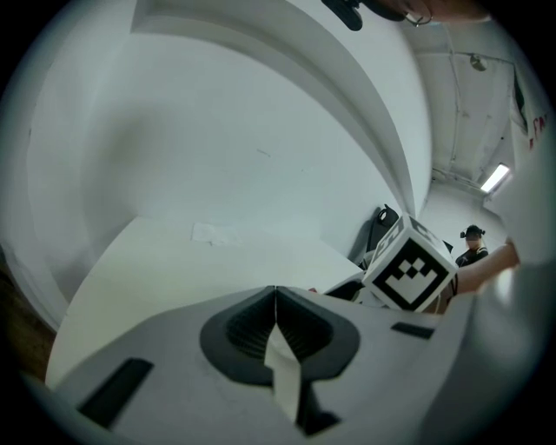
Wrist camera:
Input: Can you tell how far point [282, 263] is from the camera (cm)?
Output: 35.4
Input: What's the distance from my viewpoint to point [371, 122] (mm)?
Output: 519
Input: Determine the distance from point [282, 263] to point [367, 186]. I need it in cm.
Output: 80.1
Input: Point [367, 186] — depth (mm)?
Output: 767
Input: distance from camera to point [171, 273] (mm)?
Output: 188
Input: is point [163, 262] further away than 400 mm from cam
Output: no
